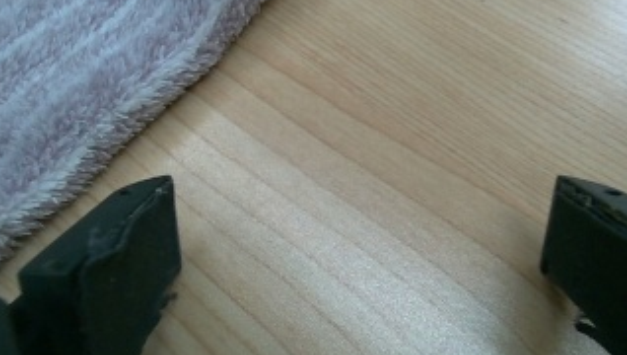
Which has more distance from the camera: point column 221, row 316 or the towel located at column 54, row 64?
The towel located at column 54, row 64, by depth.
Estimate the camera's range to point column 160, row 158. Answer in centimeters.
11.6 cm or so.
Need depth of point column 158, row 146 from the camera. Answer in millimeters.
Estimated at 118 mm.
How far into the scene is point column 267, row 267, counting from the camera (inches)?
The camera is 4.0 in from point column 267, row 267.
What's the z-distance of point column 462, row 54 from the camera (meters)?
0.130 m.
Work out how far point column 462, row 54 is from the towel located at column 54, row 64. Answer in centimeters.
It's about 11.8 cm.
